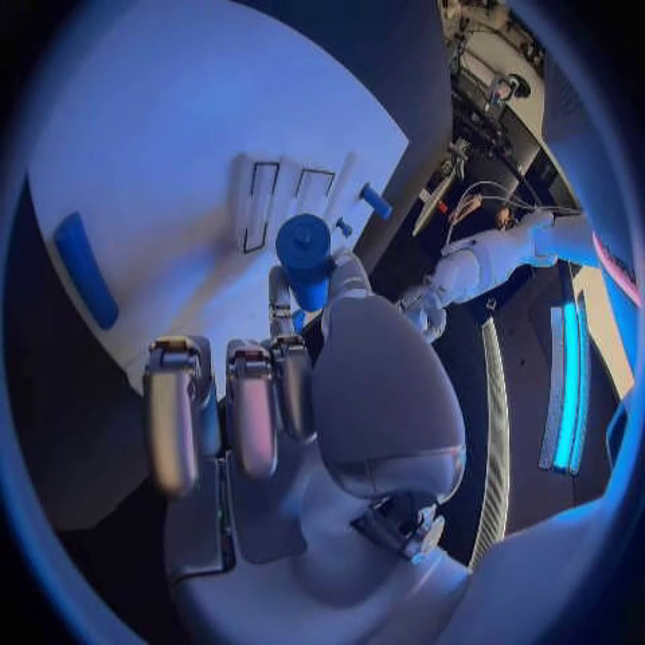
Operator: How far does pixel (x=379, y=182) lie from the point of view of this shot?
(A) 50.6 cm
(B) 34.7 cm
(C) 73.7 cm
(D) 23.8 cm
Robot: (D)
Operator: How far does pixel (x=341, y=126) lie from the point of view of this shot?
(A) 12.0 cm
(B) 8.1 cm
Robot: (A)
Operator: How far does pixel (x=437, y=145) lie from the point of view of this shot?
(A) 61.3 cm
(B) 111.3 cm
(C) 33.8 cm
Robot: (C)
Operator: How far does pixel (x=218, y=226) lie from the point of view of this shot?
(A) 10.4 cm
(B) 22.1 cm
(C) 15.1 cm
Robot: (A)
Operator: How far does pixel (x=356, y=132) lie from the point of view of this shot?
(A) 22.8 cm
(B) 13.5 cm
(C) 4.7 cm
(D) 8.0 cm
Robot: (B)
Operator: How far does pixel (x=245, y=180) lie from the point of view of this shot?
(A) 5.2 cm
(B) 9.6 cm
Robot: (B)
